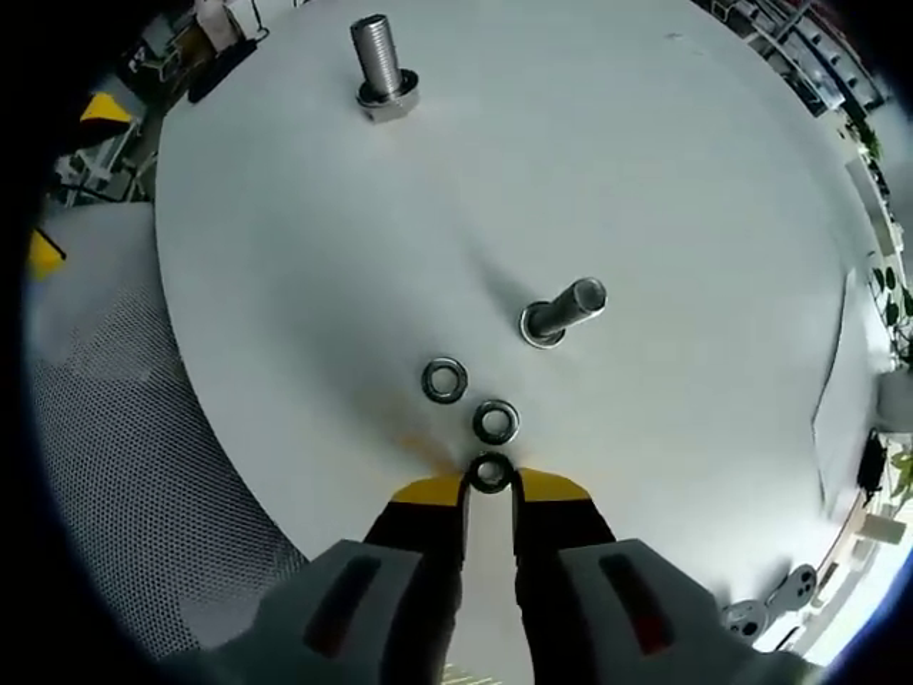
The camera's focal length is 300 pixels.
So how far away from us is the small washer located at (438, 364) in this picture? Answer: 0.125 m
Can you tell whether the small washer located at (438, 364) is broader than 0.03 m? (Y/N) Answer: N
